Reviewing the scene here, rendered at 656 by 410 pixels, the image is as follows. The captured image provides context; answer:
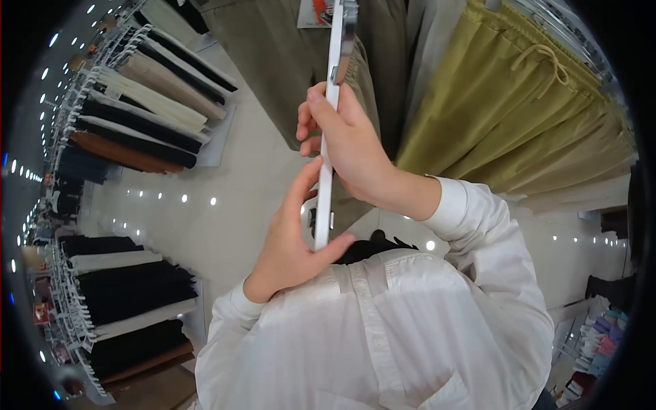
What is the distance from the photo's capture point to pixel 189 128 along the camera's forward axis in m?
1.129

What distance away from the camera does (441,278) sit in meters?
0.198

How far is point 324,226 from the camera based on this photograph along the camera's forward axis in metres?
0.196

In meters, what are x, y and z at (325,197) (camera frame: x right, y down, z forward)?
(0.000, -0.014, 0.191)

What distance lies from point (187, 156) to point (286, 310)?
4.692 ft

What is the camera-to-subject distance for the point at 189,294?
58.35 inches

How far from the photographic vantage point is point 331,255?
0.662 feet

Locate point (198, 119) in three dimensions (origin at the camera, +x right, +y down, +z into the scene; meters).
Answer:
(-0.930, -0.685, 1.223)

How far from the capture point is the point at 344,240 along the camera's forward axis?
0.198 m

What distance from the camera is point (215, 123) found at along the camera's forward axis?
58.78 inches

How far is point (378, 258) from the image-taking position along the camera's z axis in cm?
26.2

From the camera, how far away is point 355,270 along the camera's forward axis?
270 mm

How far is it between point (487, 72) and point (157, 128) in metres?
1.558

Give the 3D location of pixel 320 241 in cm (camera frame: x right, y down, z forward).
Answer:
(-0.5, 2.6, 19.9)
